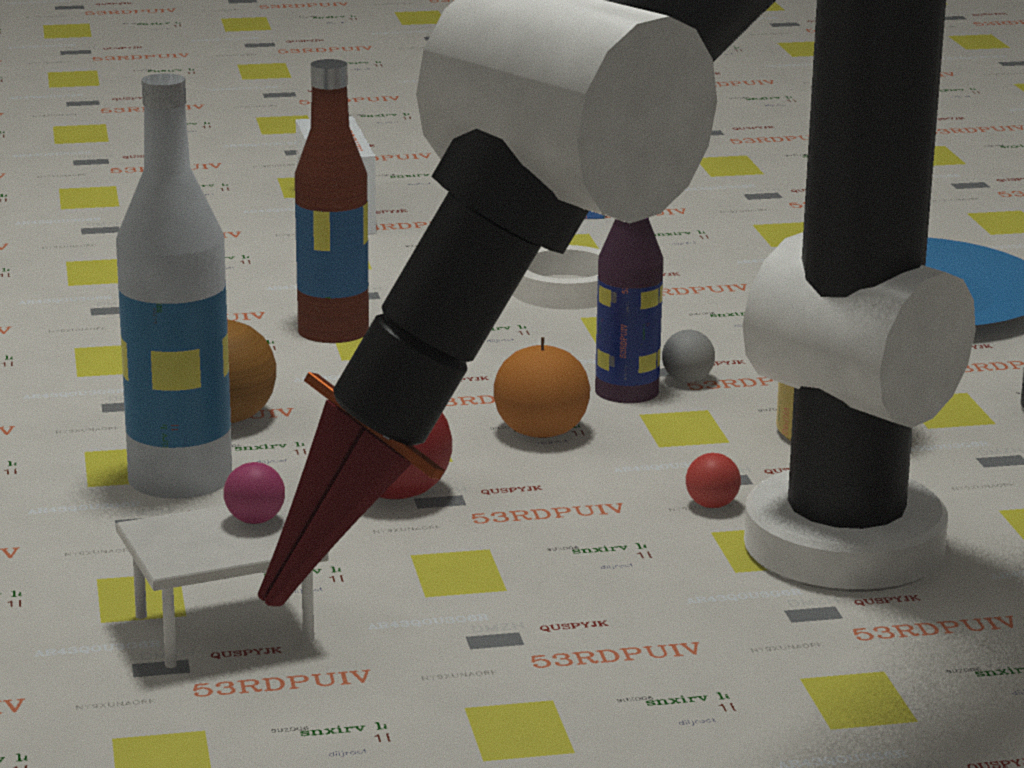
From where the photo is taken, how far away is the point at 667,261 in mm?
2320

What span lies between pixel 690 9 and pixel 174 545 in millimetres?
512

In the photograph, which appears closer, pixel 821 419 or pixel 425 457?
pixel 425 457

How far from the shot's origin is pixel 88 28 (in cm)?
306.5

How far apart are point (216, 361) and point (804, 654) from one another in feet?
1.57

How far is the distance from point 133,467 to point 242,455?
0.10 m

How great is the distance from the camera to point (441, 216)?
4.337 ft

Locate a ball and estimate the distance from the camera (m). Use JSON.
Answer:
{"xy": [254, 492], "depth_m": 1.626}

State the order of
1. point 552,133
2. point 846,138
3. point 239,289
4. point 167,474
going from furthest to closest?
point 239,289 > point 167,474 > point 846,138 > point 552,133

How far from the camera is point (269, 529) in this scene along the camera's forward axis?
5.387 feet

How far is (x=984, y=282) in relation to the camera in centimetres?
226.3

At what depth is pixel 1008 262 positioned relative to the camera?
7.492 ft

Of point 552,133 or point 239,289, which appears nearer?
point 552,133

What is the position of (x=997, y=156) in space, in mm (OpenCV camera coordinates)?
(500, -234, 2627)

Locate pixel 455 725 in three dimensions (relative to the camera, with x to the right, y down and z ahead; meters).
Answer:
(-0.034, 0.207, 1.545)

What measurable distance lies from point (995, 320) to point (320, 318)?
56.6cm

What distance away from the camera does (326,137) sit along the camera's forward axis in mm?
2069

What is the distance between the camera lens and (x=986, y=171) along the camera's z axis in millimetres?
2580
